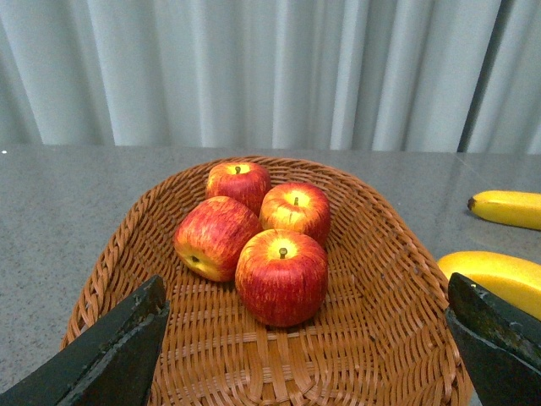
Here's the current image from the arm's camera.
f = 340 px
Ranking the apples seen at <281, 275> and the spot at pixel <19, 14> by depth, the farther comes out as the spot at pixel <19, 14>.
Going straight from the spot at pixel <286, 128> to the apples seen at <281, 275> covers 44.9 centimeters.
Looking through the camera, the spot at pixel <483, 349> is about 8.2 centimeters away.
The depth at the spot at pixel <286, 128> is 63.1 centimeters.
Of the spot at pixel <146, 24> and the spot at pixel <270, 282>, the one with the larger depth is the spot at pixel <146, 24>.
The distance from the camera to the spot at pixel <444, 182> is 52.0 centimeters.
